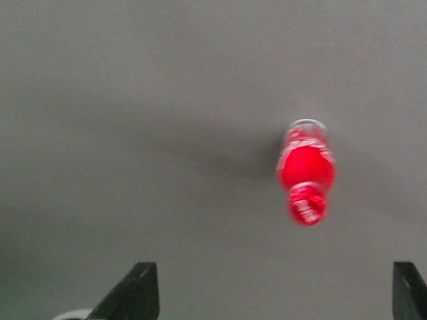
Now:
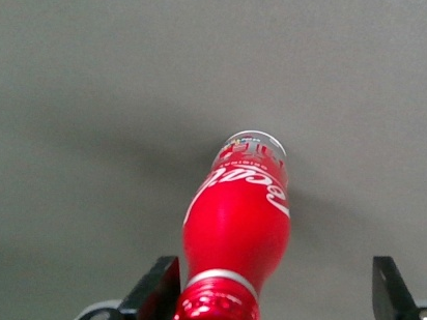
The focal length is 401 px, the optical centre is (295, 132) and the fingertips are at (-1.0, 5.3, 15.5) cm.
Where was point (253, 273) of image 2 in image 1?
[324, 184]
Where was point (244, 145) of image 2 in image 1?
[304, 127]
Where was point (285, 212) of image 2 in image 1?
[336, 165]
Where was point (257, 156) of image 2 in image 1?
[315, 133]
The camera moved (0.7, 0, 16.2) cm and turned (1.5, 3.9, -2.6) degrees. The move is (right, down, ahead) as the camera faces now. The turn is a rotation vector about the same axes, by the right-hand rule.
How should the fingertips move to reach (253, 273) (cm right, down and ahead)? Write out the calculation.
In image 1: (324, 184)
Lens distortion: small
Without the rotation = (324, 184) rotated by (-1.5, -3.9, 2.6) degrees = (294, 195)
Parallax in y = 195 - 273 = -78 px
Pixels from centre = 195 - 132 = 63 px
Depth = (focal length · move down - pixels from centre · move ahead) / parallax = (401 · 0 - 63 · 16.2) / (-78) = (0 - 1020.6) / (-78) = -1020.6 / (-78) = 13.1 cm
Right of the camera = (x - centre x) · depth / focal length = (253 - 295) · 13.1 / 401 = -1.4 cm
Down from the camera = (y - centre y) · depth / focal length = (273 - 132) · 13.1 / 401 = 4.6 cm
Offset = (right, down, depth) - fingertips = (-1.4, 4.6, 13.1) - (-1.0, 5.3, 15.5) = (-0.4, -0.7, -2.4) cm
If I closed now, would that point be between the fingertips? yes
